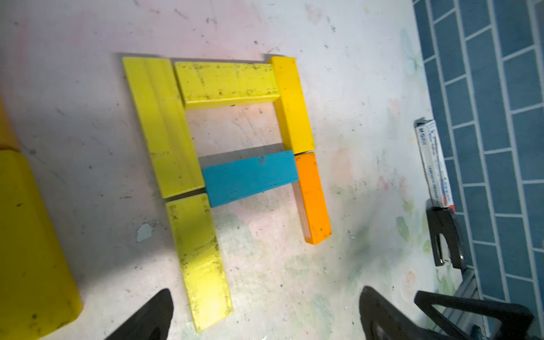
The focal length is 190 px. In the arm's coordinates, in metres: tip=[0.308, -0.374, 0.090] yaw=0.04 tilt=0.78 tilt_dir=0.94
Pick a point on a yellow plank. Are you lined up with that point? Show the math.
Yellow plank: at (203, 259)
Going straight down, the gripper lands at: (224, 260)
Gap right in the picture ≈ -0.016 m
Gap up in the picture ≈ 0.003 m
Picture right, in the arm's axes = (cos(yaw), sin(yaw)) = (cos(0.04), sin(0.04)) = (0.999, 0.040)
Picture up, in the arm's axes = (-sin(yaw), cos(yaw)) = (-0.040, 0.999)
Move = gap right × picture right + gap up × picture up = -0.016 × (0.999, 0.040) + 0.003 × (-0.040, 0.999) = (-0.016, 0.002) m
Target = tip + move = (0.308, -0.374) + (-0.016, 0.002) = (0.292, -0.372) m
Length of the move = √((-0.016)² + 0.002²) = 0.016 m
Lined up (within 0.02 m)? 0.016 < 0.02, so yes
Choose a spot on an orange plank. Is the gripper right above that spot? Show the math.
Orange plank: at (314, 197)
Going straight down, the gripper lands at: (224, 260)
Gap right in the picture ≈ 0.094 m
Gap up in the picture ≈ 0.045 m
Picture right, in the arm's axes = (cos(yaw), sin(yaw)) = (cos(0.04), sin(0.04)) = (0.999, 0.040)
Picture up, in the arm's axes = (-sin(yaw), cos(yaw)) = (-0.040, 0.999)
Move = gap right × picture right + gap up × picture up = 0.094 × (0.999, 0.040) + 0.045 × (-0.040, 0.999) = (0.092, 0.049) m
Target = tip + move = (0.308, -0.374) + (0.092, 0.049) = (0.400, -0.325) m
Length of the move = √(0.092² + 0.049²) = 0.104 m
Lined up (within 0.02 m)? 0.104 ≥ 0.02, so no
